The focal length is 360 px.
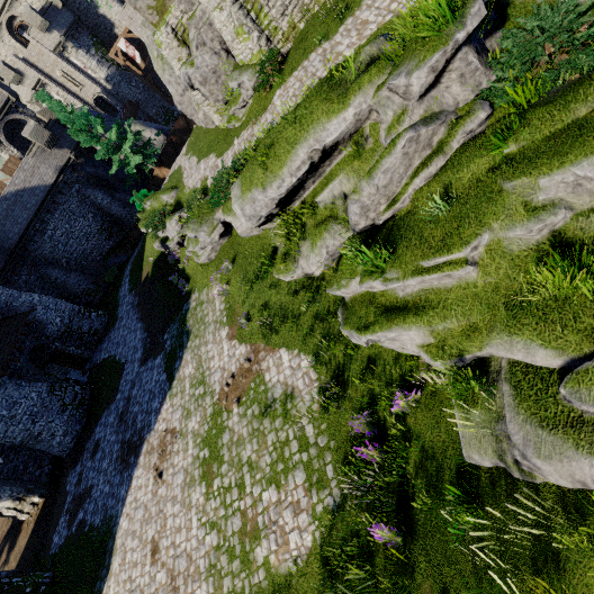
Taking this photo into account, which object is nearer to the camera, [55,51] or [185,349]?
[185,349]

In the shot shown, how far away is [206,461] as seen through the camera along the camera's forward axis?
1303cm

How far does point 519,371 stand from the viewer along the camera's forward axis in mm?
5290

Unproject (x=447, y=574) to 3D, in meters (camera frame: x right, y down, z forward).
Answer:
(2.44, 4.48, 5.81)

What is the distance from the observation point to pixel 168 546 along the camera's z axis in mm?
12601

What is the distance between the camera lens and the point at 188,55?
18773mm

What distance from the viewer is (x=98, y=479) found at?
19.5 metres

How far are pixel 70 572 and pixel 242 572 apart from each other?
43.3 feet

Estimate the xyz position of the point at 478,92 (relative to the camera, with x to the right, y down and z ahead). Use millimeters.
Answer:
(3849, -4326, 7470)

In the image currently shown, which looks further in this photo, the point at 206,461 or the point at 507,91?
the point at 206,461

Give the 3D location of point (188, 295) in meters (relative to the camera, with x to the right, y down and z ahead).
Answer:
(-6.19, -0.12, 20.78)

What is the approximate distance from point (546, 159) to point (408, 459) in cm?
631

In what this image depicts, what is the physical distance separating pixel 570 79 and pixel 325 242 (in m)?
6.65

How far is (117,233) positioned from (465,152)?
122 ft

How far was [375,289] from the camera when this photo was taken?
791cm

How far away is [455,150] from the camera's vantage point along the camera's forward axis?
289 inches

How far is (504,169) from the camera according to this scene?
5962mm

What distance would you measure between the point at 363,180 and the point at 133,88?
5089 cm

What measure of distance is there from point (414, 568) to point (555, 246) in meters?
6.04

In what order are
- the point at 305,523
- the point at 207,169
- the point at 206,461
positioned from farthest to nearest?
the point at 207,169 > the point at 206,461 > the point at 305,523

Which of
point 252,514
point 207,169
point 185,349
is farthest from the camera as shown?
point 207,169

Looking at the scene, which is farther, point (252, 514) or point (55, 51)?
point (55, 51)

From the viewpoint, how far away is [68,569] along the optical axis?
699 inches
